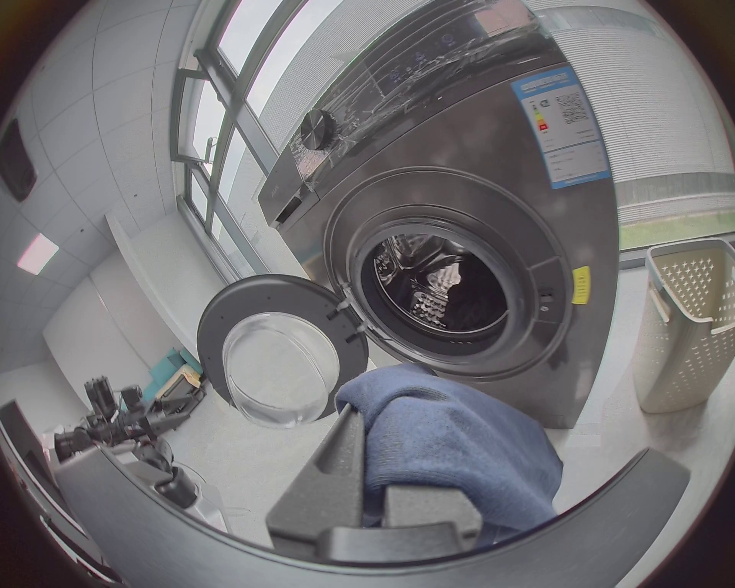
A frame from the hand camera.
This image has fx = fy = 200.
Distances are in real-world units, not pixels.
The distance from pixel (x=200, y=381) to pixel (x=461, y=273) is 3293 millimeters.
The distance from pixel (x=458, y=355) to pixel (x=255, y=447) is 1207 millimeters.
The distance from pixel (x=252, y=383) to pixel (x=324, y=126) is 567 millimeters.
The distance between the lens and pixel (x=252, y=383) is 445 millimeters.
